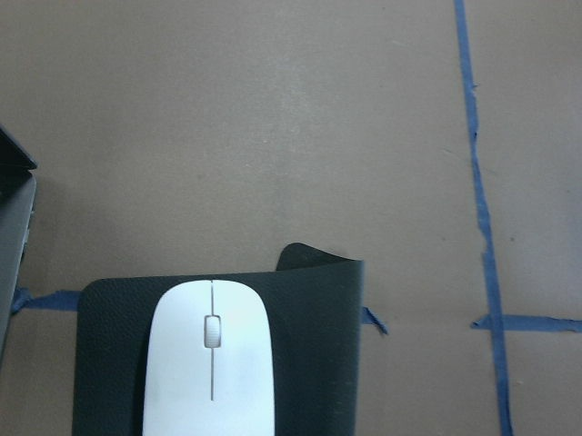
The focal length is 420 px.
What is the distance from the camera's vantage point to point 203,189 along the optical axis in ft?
0.81

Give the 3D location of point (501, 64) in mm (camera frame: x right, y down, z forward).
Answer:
(173, -128, 348)

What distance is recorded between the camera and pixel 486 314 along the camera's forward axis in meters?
0.27

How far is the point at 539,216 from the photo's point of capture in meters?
0.31

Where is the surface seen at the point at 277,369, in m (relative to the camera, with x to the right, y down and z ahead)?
(-0.007, 0.076, 0.217)

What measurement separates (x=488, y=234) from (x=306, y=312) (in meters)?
0.15

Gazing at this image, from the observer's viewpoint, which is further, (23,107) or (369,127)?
(369,127)

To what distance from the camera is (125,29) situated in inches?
10.44

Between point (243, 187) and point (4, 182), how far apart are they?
0.12 m

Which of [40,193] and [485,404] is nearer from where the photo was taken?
[40,193]

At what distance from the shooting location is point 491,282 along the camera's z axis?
28.1 centimetres

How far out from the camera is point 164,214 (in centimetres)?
23.6

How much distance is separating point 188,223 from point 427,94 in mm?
202

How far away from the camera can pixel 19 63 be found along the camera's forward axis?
240mm

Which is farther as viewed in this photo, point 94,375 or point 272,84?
point 272,84

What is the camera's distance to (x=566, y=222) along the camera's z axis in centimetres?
31.5

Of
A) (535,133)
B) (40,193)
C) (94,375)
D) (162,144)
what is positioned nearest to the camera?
(94,375)

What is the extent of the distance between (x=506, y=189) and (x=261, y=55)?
0.20 metres

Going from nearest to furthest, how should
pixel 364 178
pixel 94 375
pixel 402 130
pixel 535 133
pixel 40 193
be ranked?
pixel 94 375 < pixel 40 193 < pixel 364 178 < pixel 402 130 < pixel 535 133

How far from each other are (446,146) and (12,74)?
0.915 ft

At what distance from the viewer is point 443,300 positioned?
0.27 metres

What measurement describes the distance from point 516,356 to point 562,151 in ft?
0.57

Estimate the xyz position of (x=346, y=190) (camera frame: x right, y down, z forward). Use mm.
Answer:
(36, -19, 273)
